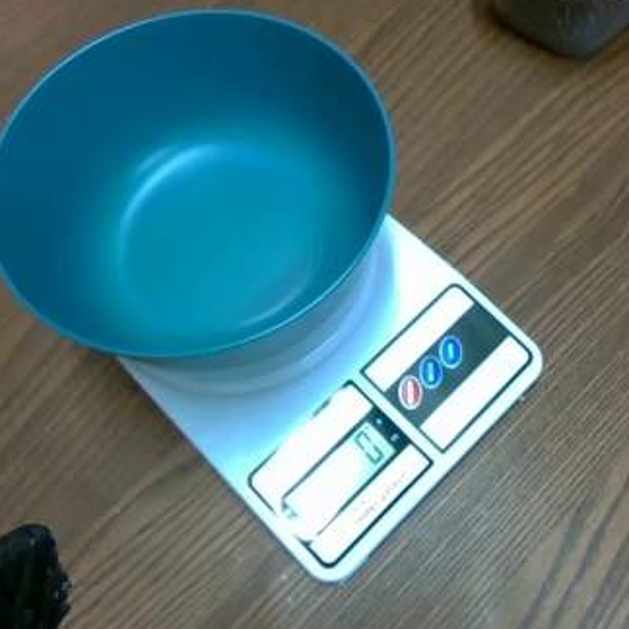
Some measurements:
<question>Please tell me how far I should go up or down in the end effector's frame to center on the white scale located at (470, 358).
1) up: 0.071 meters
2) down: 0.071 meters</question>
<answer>2</answer>
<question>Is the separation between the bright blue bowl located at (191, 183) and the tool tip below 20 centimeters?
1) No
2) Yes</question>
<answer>1</answer>
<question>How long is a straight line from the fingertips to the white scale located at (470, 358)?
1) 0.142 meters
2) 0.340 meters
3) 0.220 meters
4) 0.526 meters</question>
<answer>3</answer>
